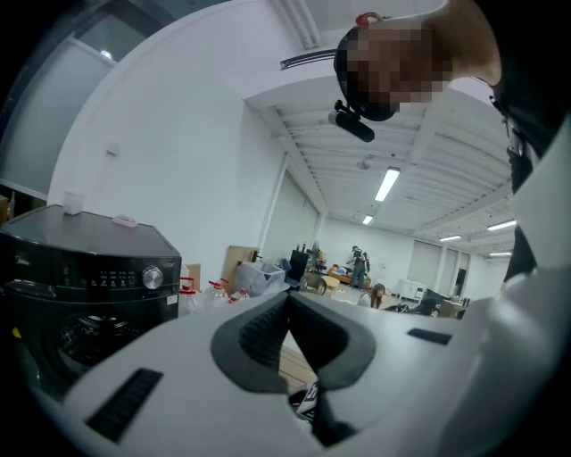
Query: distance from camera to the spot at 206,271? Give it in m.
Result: ~1.28m
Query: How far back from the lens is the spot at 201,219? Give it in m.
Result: ~1.13m
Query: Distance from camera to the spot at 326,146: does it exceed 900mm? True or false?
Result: True
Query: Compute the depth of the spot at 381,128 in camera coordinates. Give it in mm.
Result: ~1204mm
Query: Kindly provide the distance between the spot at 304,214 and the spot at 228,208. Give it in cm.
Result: ~278cm
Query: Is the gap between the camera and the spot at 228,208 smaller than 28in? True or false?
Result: False
